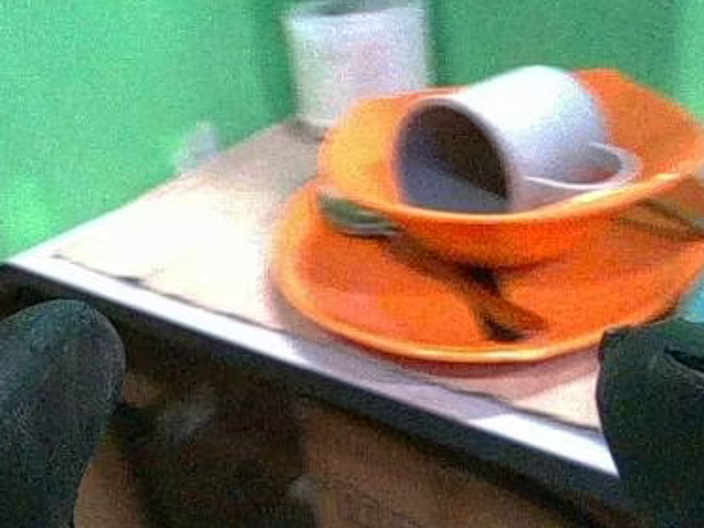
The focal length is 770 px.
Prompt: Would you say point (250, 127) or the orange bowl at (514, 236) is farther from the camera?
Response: point (250, 127)

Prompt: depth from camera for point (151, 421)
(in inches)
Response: 33.8 in

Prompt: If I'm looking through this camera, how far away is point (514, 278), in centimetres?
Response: 37.0 cm

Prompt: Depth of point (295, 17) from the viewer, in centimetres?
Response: 54.8 cm

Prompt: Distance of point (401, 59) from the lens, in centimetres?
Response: 55.3 cm

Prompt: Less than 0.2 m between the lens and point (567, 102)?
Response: no

